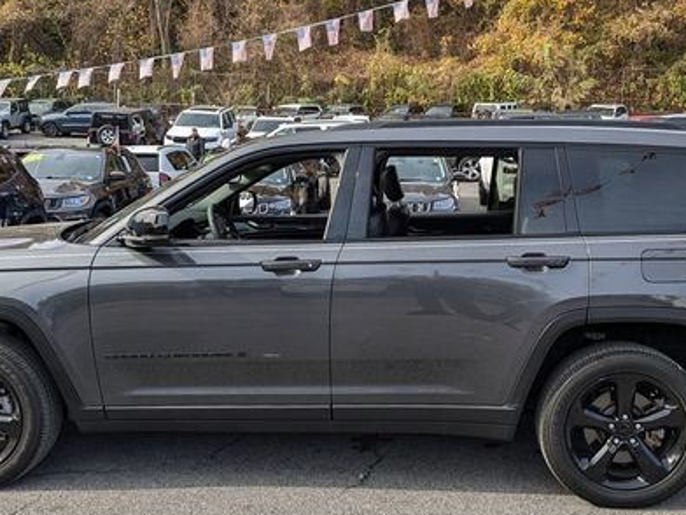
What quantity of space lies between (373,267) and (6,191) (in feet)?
24.1

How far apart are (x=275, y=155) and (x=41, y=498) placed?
200cm

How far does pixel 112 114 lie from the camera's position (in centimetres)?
3167

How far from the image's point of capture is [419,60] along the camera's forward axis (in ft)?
147

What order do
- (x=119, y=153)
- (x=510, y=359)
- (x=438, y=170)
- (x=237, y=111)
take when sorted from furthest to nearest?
(x=237, y=111) > (x=119, y=153) > (x=438, y=170) > (x=510, y=359)

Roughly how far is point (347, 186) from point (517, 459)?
1.76 m

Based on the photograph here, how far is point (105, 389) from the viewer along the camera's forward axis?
4.37 meters

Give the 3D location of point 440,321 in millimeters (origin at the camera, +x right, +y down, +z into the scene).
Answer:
(451, 297, 4186)

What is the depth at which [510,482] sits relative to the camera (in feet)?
14.9

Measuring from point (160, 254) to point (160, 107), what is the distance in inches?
1498

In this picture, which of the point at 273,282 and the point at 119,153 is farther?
the point at 119,153

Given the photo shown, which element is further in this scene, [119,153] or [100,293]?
[119,153]

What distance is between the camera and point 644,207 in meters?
4.26

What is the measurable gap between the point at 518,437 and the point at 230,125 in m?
24.9

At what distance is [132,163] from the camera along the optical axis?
14901mm

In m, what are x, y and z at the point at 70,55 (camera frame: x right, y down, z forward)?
(-13.78, -10.24, 46.14)

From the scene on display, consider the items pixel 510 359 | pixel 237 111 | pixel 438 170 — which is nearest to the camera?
pixel 510 359

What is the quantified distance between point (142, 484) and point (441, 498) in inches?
58.5

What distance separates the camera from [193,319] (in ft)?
14.0

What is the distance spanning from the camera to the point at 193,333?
4289 mm

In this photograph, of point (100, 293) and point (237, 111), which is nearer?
point (100, 293)

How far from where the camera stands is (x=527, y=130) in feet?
14.6

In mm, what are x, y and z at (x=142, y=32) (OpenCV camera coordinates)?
(-10249, -11510, 46534)
